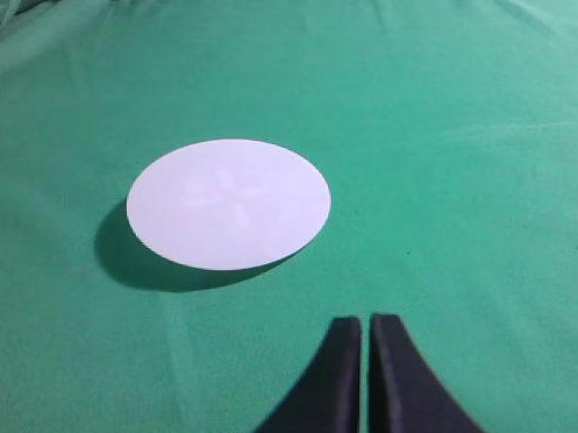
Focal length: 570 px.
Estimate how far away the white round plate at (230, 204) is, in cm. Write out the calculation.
True size ≈ 11.8 cm
Edge pixels: (127, 204), (330, 204)
Size in pixels = 330 − 127 = 203 px
Distance from the camera = focal length × true size ÷ size in pixels = 570 × 11.8 ÷ 203 = 33.1 cm
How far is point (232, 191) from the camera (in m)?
0.349
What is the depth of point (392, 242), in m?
0.318
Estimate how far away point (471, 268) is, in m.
0.301
